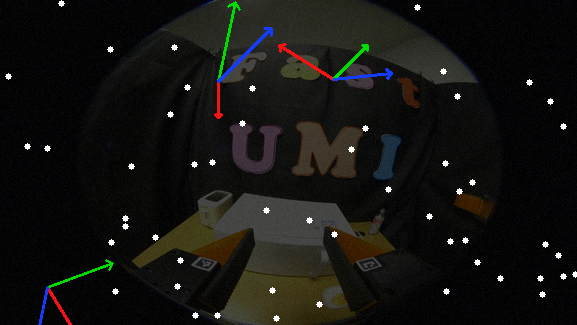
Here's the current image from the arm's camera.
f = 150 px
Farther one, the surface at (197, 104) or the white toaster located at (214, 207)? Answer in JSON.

{"result": "surface at (197, 104)"}

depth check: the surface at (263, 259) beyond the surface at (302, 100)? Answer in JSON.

{"result": false}

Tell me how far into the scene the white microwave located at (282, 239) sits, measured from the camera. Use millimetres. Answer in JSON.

{"result_mm": 316}

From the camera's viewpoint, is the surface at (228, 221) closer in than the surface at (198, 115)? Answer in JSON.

{"result": true}

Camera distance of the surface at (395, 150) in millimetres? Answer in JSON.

{"result_mm": 634}

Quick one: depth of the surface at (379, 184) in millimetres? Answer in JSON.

{"result_mm": 701}

